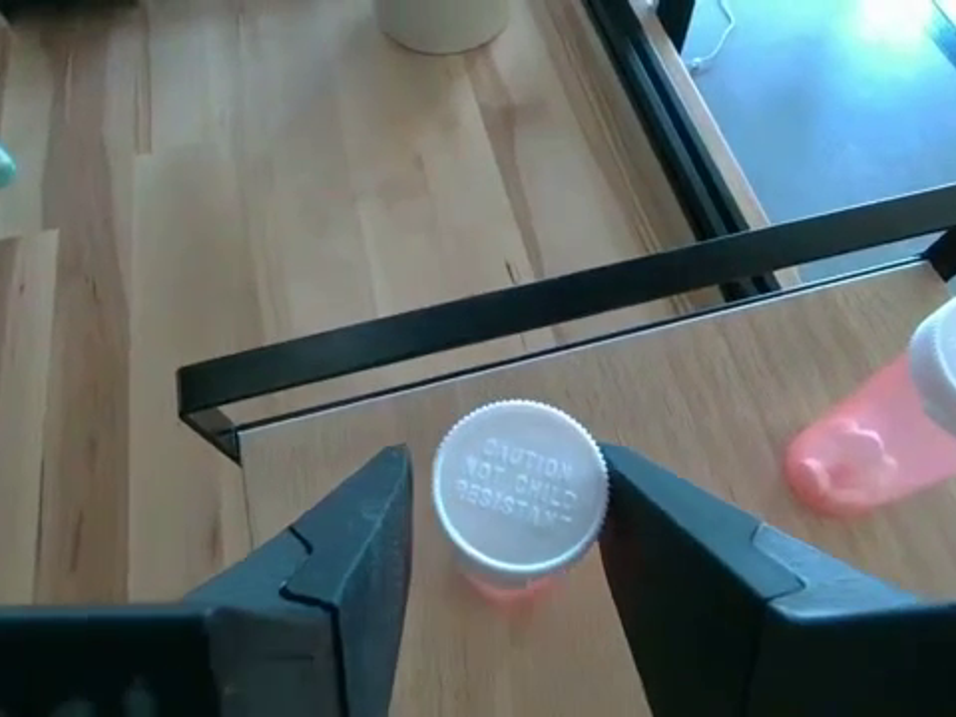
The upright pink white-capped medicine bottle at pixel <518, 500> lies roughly 1.6 cm from the fingertips.
